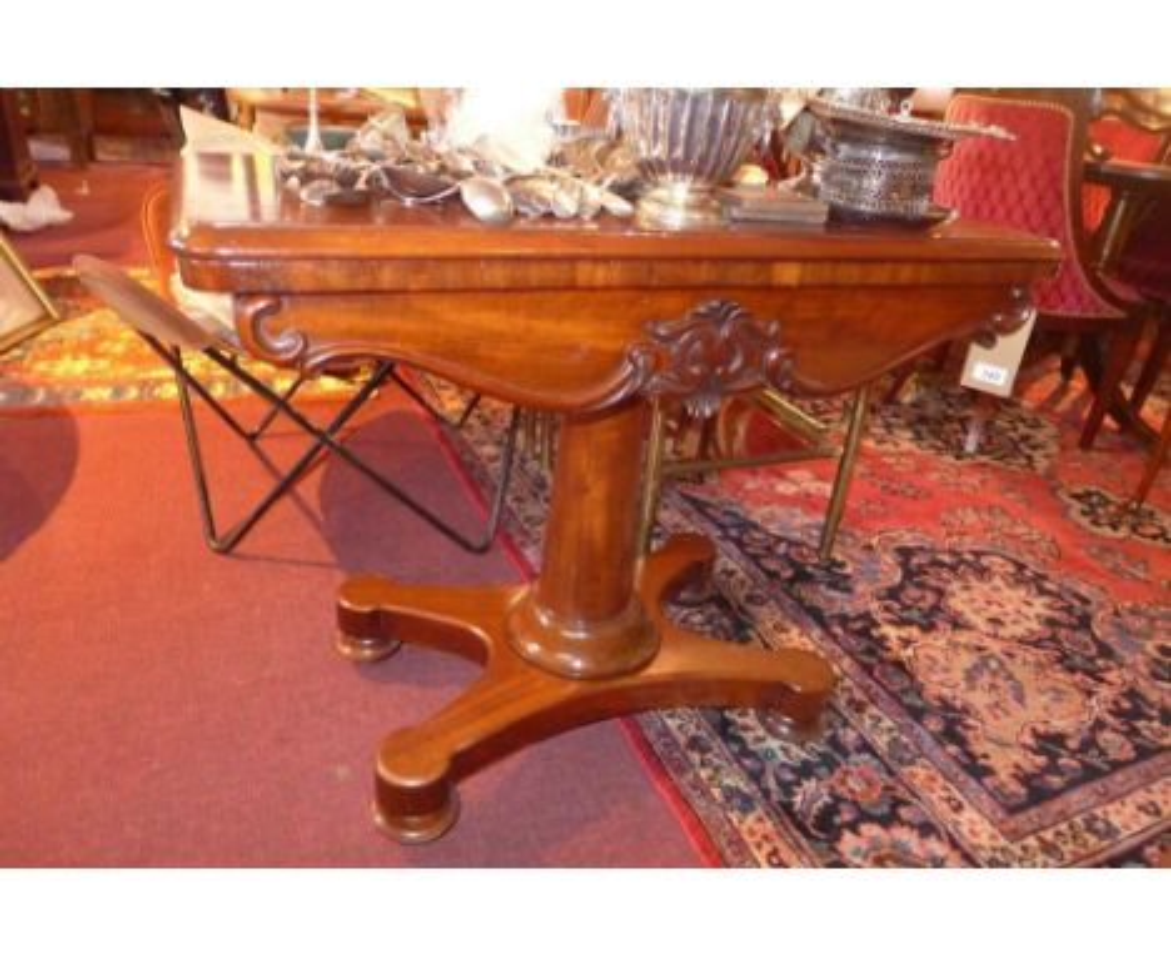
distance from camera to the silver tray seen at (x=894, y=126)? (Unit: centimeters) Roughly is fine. ~139 centimeters
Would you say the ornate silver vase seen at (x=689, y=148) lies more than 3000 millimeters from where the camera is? no
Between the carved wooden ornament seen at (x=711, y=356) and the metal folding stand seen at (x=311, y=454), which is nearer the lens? the carved wooden ornament
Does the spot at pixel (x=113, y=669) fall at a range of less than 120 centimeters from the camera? no
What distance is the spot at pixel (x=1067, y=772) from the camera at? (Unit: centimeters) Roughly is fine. ~173 centimeters
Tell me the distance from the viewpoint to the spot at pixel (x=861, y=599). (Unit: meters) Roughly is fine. ~2.13 meters
